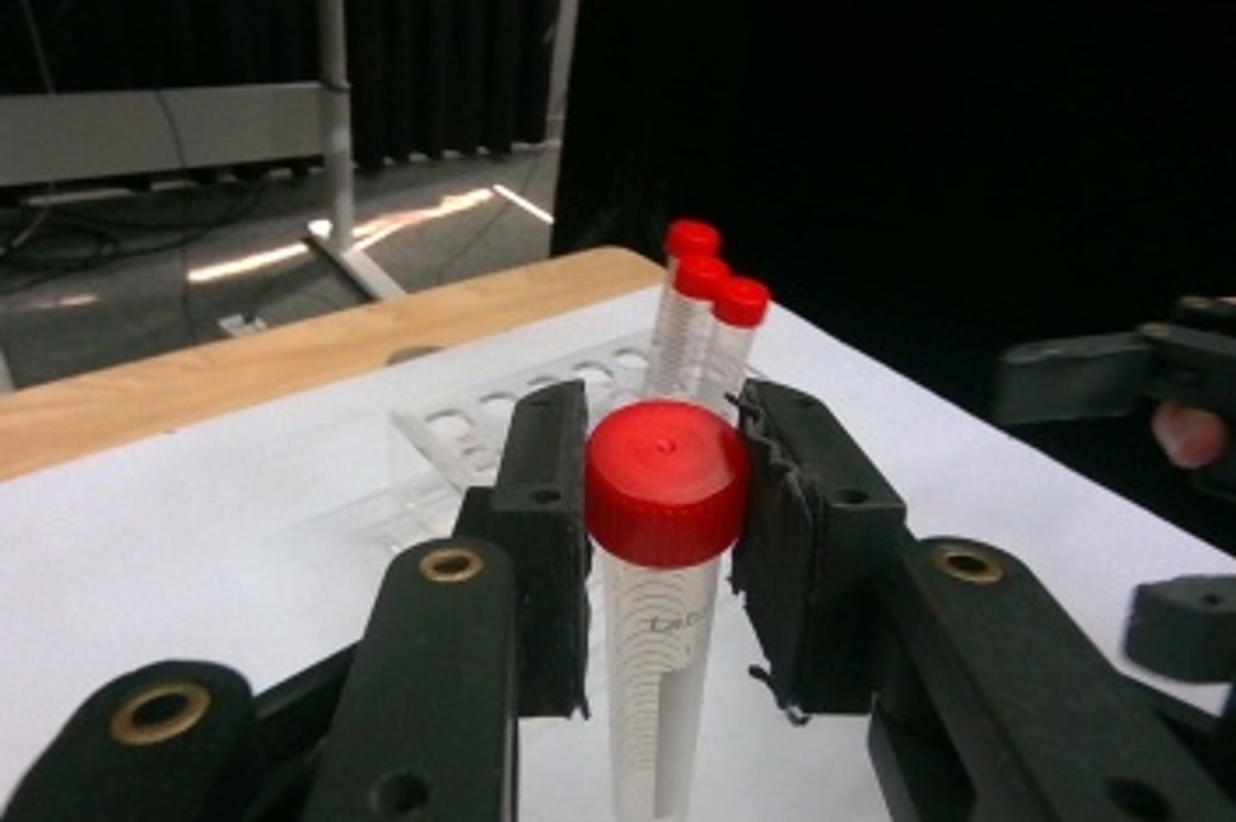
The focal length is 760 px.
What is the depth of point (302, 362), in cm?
45.7
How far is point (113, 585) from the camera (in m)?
0.290
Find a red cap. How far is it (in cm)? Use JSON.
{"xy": [667, 452], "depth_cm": 8.9}
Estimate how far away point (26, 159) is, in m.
1.362
